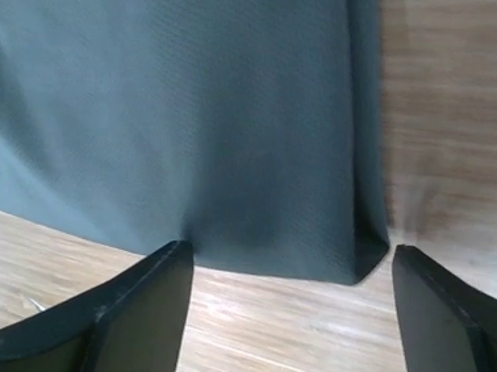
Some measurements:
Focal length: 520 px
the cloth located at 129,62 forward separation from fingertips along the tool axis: 4 cm
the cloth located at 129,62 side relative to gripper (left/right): Left
